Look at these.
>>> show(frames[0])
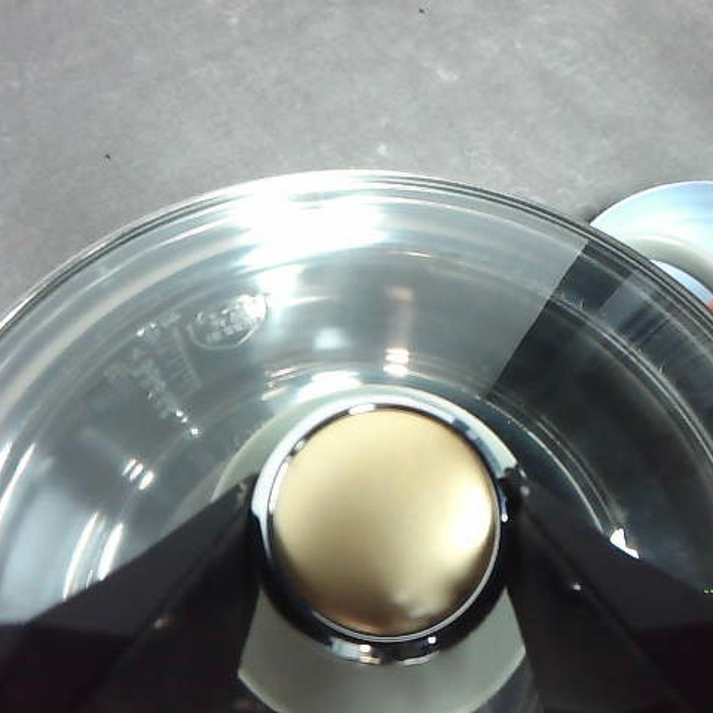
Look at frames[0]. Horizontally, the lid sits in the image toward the left.
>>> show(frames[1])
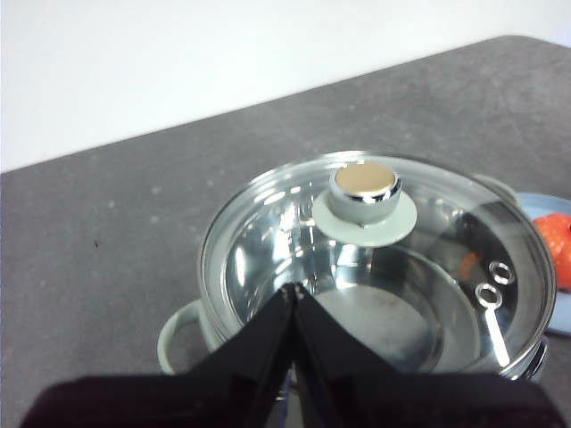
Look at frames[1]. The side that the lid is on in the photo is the right.
